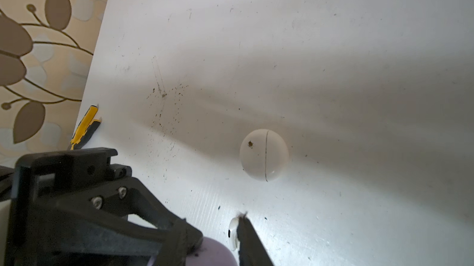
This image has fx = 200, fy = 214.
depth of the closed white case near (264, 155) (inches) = 7.7
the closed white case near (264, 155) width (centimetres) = 4.7
